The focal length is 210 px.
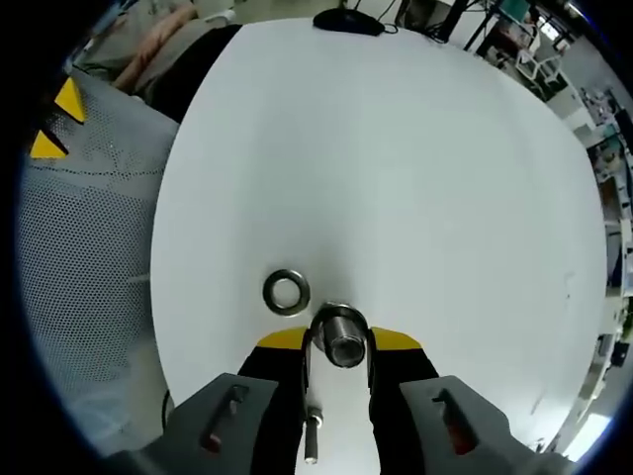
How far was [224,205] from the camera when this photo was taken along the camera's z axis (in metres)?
0.16

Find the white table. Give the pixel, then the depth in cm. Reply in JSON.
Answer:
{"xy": [415, 178], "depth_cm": 17.4}

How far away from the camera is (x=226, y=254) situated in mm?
155

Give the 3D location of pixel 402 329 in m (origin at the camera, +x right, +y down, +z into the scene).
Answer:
(0.059, 0.076, 0.155)

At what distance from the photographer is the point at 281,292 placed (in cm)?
15.3

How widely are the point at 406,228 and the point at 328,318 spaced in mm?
96

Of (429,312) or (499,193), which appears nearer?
(429,312)

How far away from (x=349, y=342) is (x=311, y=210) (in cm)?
10.5

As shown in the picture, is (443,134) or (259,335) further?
(443,134)

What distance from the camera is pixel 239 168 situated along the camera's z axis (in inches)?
6.51

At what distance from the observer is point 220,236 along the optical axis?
157 millimetres

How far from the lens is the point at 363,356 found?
0.09 metres

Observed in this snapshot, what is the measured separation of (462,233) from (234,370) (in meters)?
0.24

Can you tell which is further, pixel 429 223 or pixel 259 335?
pixel 429 223

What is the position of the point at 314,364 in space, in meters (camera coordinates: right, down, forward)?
(-0.014, 0.103, 0.147)

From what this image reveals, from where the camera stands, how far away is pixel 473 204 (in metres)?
0.17

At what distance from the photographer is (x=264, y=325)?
0.490 ft

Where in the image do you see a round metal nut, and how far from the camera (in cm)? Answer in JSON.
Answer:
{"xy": [343, 344], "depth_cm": 9.0}

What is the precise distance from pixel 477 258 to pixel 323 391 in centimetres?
18.7

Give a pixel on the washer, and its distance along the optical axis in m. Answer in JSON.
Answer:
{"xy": [286, 290], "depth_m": 0.154}
